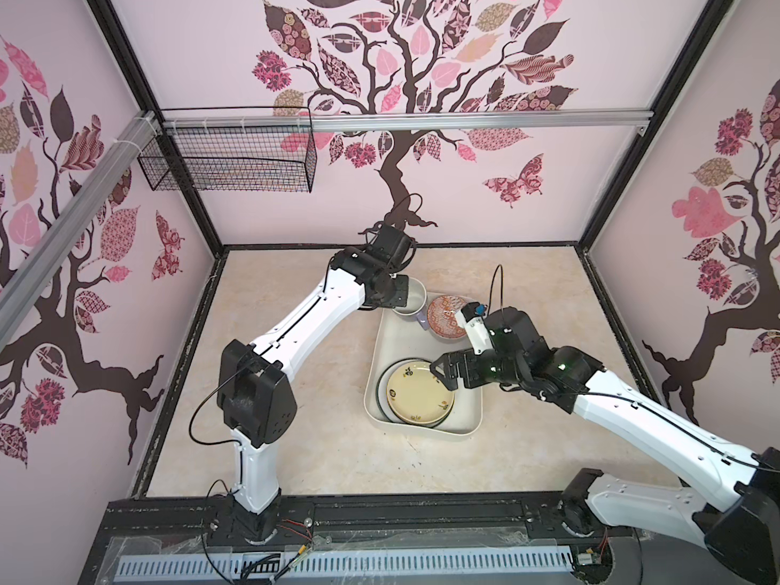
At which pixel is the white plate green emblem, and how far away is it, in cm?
(383, 380), 91.7 cm
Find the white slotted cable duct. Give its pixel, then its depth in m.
(549, 557), 0.723 m
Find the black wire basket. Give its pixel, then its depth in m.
(176, 160), 0.983 m
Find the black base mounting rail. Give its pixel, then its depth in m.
(201, 524), 0.758 m
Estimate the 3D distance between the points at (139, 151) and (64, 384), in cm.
47.8
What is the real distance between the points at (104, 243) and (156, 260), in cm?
18.3
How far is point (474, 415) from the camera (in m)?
0.879
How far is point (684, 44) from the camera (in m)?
0.825
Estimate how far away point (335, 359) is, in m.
0.979
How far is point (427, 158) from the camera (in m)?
1.055
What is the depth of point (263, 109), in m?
0.921
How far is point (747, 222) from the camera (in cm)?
72.3
